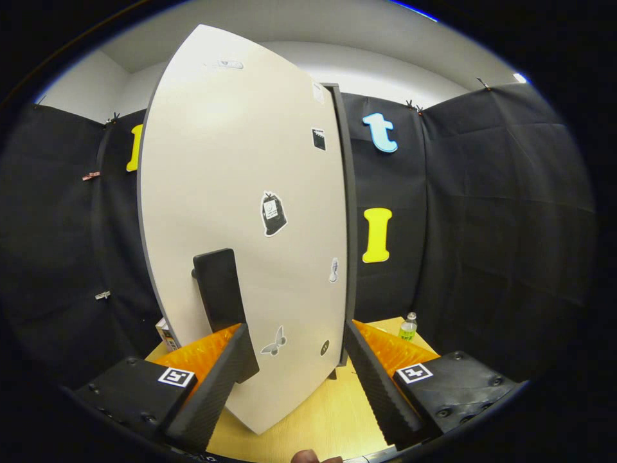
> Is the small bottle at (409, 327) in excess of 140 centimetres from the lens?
no
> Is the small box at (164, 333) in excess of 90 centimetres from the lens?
no
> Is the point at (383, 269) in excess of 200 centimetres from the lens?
no
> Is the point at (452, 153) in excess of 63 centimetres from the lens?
yes
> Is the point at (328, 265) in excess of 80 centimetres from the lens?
no
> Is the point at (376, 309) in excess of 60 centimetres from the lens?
yes
